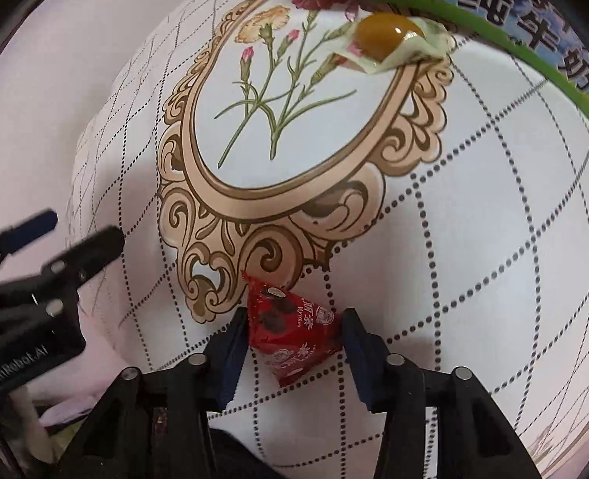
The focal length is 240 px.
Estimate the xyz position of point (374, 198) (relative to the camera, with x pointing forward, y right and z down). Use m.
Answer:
(0.110, 0.039, -0.020)

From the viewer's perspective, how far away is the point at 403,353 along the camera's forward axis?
3.87 inches

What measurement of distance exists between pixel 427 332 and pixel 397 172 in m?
0.079

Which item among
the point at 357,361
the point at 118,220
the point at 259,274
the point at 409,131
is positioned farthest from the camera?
the point at 118,220

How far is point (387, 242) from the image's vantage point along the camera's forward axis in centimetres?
10.7

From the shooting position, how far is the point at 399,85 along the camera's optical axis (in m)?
0.106

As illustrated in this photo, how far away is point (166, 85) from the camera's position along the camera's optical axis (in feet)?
0.561

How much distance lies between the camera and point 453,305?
0.090m

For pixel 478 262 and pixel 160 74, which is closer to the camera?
pixel 478 262

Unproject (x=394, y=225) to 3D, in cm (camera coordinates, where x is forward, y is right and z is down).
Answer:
(10.5, 4.7, -0.7)

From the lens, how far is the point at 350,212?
4.52 inches

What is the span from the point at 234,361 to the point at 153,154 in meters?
0.177

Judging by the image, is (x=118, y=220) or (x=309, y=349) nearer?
(x=309, y=349)

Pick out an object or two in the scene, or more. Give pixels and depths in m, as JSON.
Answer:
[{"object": "red snack packet", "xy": [293, 332], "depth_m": 0.092}]

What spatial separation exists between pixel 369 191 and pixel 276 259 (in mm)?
60

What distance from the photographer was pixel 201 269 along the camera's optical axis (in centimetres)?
14.5

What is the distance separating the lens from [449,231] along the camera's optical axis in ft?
0.305

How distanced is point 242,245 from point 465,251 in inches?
4.64
